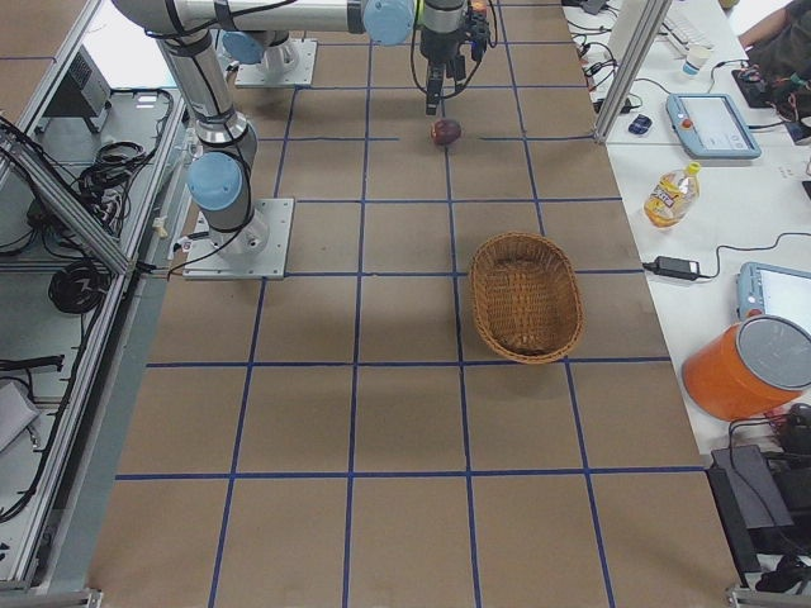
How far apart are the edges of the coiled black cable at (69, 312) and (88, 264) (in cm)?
21.2
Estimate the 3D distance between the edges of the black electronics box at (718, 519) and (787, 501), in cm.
13.5
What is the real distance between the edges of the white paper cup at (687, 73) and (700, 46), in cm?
10.5
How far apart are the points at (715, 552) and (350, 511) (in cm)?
68.7
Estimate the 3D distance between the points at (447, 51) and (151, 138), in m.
2.044
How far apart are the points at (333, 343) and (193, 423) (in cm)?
34.2
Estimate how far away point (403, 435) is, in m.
0.987
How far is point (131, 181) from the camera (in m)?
2.207
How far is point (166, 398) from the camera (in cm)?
102.8
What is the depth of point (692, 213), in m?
1.345
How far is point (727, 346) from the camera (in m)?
0.966
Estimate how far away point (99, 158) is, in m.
2.281
